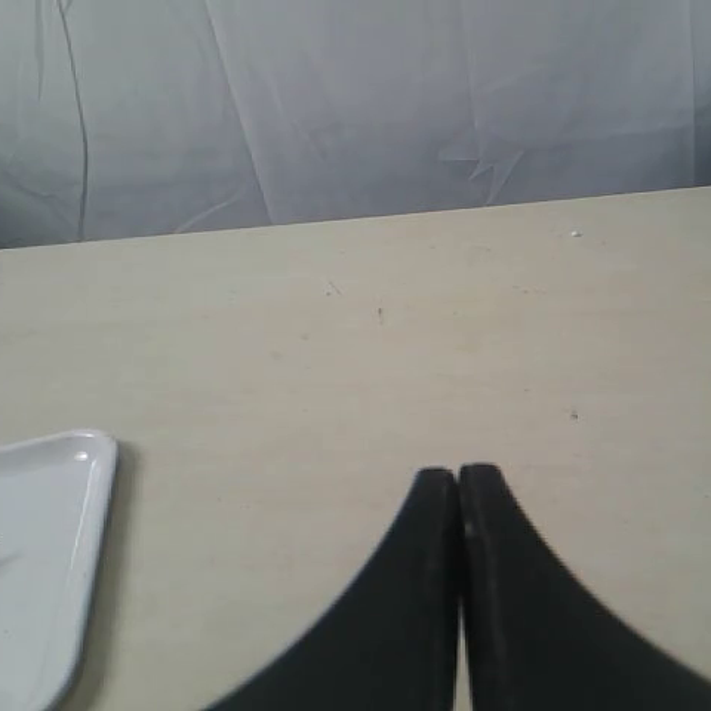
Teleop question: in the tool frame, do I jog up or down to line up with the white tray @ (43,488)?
down

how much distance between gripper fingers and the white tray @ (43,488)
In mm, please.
375

